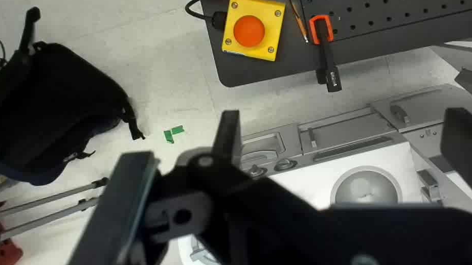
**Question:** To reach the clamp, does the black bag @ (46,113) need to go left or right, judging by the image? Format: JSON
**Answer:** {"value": "right"}

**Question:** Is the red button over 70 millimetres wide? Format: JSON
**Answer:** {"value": false}

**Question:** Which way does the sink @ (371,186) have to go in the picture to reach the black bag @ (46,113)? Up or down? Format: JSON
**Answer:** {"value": "up"}

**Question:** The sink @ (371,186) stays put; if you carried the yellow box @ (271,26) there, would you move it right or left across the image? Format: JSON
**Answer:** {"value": "right"}

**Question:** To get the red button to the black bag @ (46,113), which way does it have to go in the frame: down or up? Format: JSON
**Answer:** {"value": "down"}

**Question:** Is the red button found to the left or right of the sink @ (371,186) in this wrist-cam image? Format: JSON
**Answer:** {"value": "left"}

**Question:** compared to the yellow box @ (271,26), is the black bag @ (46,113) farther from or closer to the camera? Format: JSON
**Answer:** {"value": "farther"}

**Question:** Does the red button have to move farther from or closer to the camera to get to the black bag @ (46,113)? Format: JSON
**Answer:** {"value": "farther"}

